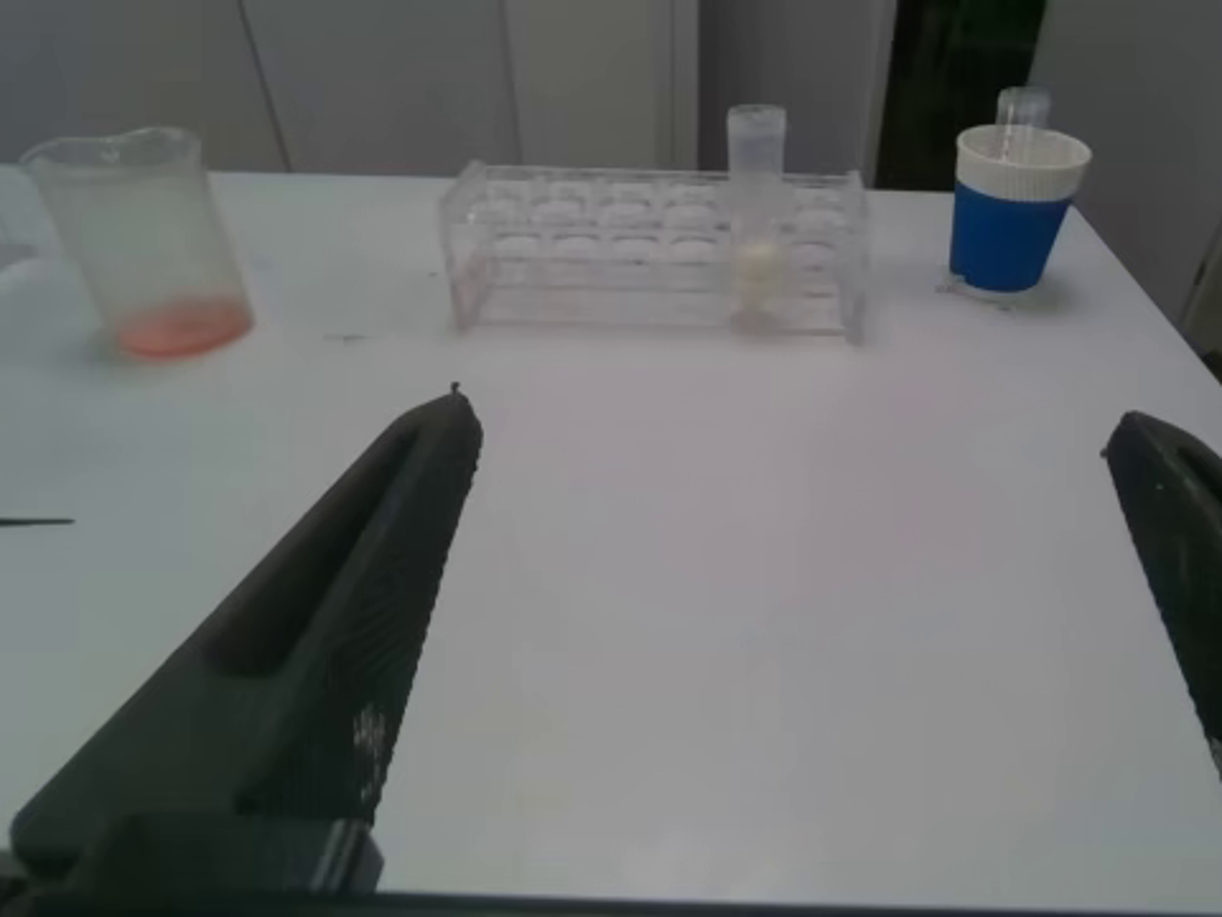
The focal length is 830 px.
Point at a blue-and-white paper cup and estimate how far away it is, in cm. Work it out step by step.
Location: (1017, 187)
Endpoints: (1014, 291), (1026, 128)
Apparent size = sqrt((1026 - 1014)^2 + (291 - 128)^2) = 163 px
Actual size: about 9.8 cm
Depth = focal length * actual size / apparent size = 830 * 9.8 / 163 = 49.9 cm
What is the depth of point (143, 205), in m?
0.409
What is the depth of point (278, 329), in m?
0.484
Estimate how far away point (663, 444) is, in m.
0.407
